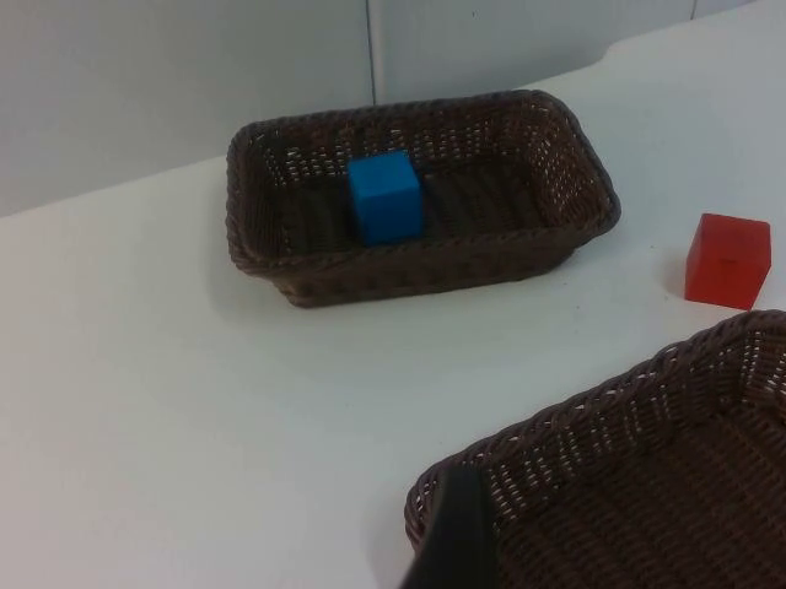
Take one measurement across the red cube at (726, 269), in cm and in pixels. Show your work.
Real span ≈ 6.7 cm
Opposite edges: (721, 304), (736, 217)
Span in pixels = √((736 − 721)² + (304 − 217)²) = 88 px
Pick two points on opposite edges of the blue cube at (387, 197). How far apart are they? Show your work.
Real span ≈ 5.2 cm
Opposite edges: (354, 204), (420, 192)
Span in pixels = √((420 − 354)² + (204 − 192)²) = 67 px
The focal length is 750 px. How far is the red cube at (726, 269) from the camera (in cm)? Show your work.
Depth = focal length × real span / span in pixels = 750 × 6.7 / 88 = 57.1 cm
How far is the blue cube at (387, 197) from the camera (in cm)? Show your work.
Depth = focal length × real span / span in pixels = 750 × 5.2 / 67 = 58.2 cm
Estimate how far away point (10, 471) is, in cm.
50.9
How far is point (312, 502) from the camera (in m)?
0.48
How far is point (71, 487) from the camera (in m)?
0.50
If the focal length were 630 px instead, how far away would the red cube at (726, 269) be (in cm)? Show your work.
Depth = focal length × real span / span in pixels = 630 × 6.7 / 88 = 48.0 cm
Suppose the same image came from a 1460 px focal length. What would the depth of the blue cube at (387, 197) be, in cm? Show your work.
Depth = focal length × real span / span in pixels = 1460 × 5.2 / 67 = 113.3 cm
